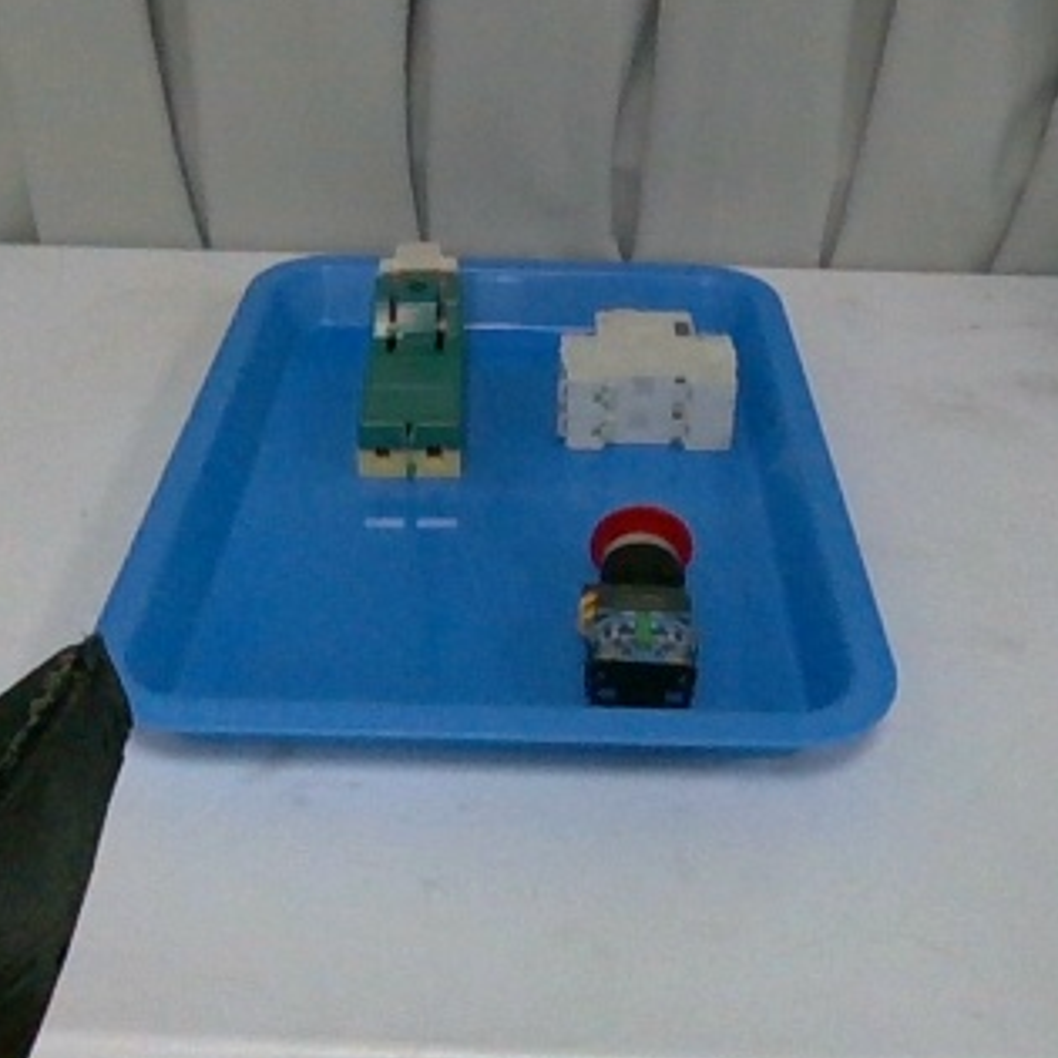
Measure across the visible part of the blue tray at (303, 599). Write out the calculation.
Actual size ≈ 26.0 cm
Edge pixels: (155, 496), (843, 511)
Size in pixels = √((843 - 155)² + (511 - 496)²) = 688 px
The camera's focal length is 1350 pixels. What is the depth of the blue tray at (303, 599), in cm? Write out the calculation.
Depth = focal length · actual size / size in pixels = 1350 · 26.0 / 688 = 51.0 cm
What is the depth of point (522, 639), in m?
0.486
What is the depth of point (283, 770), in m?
0.433
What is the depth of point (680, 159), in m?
0.708
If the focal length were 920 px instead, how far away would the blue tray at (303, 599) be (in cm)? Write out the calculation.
Depth = focal length · actual size / size in pixels = 920 · 26.0 / 688 = 34.8 cm
